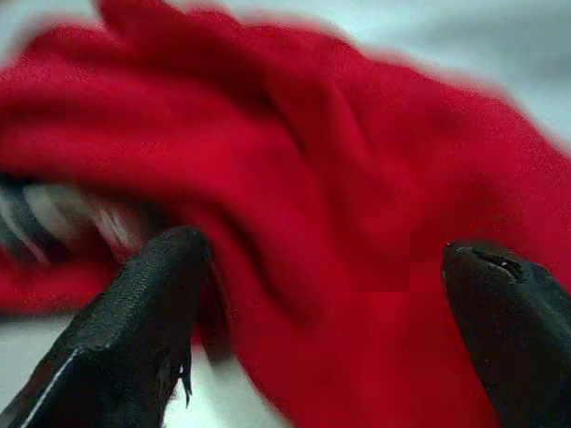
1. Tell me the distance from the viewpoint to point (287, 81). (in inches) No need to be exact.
5 in
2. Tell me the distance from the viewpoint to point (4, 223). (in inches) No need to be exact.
5 in
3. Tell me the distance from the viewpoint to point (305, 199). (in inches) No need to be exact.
5 in
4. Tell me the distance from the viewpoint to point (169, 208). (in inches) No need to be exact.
4 in
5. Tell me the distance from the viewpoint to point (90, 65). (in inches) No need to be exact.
6 in
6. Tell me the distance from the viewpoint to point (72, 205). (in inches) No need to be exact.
5 in
